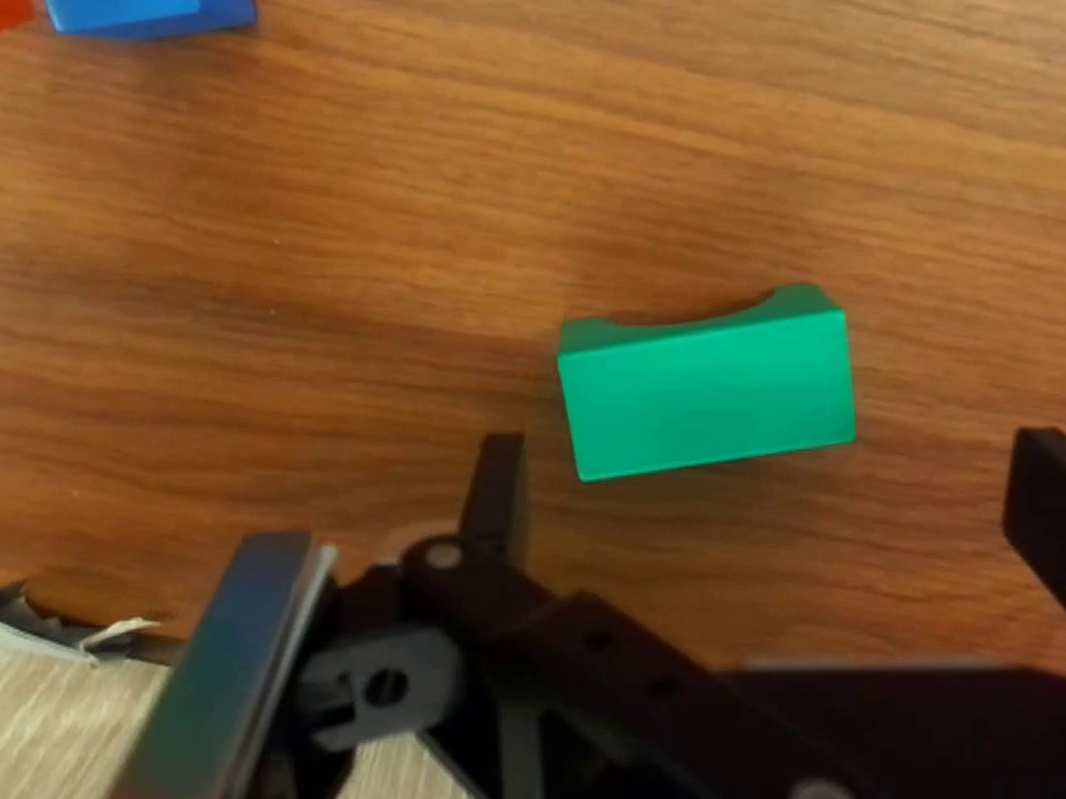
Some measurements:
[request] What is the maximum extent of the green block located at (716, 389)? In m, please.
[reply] Around 0.059 meters
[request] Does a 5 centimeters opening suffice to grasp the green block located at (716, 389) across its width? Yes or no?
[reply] Yes
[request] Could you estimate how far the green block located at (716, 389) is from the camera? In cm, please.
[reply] Around 18.6 centimeters
